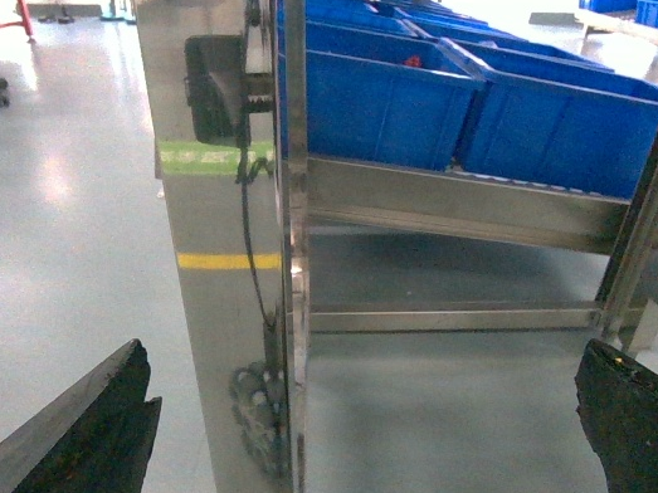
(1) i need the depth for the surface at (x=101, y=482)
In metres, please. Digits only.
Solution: 0.078
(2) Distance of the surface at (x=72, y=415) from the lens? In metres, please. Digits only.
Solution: 0.075
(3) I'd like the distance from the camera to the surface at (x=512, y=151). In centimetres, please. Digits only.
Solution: 87.6
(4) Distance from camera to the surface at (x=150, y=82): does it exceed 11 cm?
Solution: Yes.
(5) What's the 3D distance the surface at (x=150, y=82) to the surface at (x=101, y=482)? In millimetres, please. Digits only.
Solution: 114
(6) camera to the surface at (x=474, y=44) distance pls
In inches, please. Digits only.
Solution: 43.9
